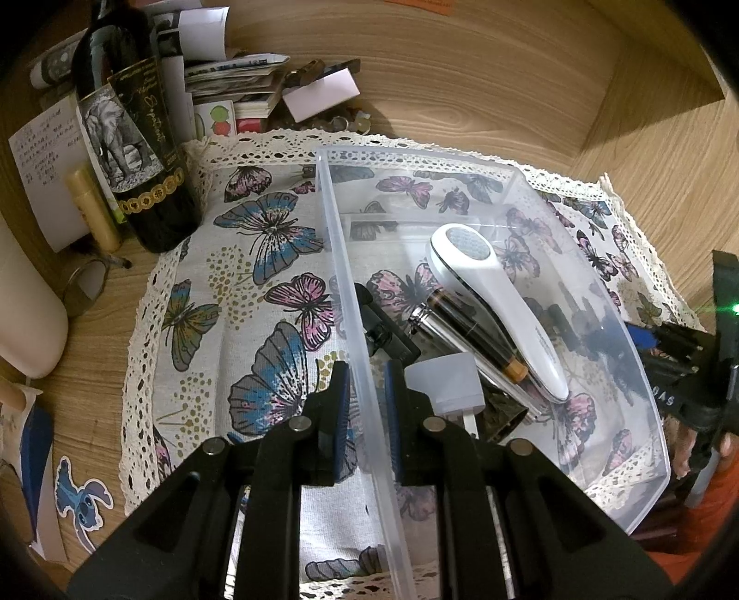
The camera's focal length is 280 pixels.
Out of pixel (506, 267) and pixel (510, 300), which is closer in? pixel (510, 300)
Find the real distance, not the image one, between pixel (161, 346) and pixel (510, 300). 23.2 centimetres
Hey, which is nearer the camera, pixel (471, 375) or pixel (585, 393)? pixel (471, 375)
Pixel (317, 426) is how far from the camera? 7.6 centimetres
